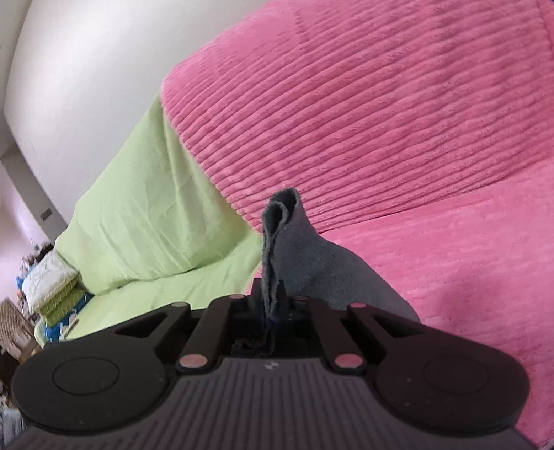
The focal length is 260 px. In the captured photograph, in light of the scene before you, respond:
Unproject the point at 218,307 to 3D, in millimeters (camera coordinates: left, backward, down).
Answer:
(20, -88, 29)

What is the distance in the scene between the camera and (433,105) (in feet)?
1.063

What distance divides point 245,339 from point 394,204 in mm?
427

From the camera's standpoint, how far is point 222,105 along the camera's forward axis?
447 mm

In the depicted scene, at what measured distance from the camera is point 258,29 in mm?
373

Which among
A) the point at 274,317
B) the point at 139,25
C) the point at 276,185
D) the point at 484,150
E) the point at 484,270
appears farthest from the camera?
the point at 139,25

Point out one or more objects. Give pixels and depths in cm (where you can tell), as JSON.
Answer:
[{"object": "light green cover", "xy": [142, 214], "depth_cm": 78.6}, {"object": "folded grey cloth", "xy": [313, 263]}]

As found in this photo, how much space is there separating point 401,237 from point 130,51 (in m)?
1.119

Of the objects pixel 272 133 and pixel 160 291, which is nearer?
pixel 272 133

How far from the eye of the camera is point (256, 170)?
0.509 metres

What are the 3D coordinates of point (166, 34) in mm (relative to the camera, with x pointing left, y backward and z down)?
(381, -700, -670)

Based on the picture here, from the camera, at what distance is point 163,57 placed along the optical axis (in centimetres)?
75.8

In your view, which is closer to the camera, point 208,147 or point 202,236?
point 208,147

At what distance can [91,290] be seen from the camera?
1550 mm

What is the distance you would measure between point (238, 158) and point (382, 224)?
0.303 metres

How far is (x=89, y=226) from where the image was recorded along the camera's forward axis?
1096mm

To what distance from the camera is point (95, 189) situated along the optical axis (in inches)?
37.11

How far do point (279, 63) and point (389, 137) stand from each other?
8.34 inches
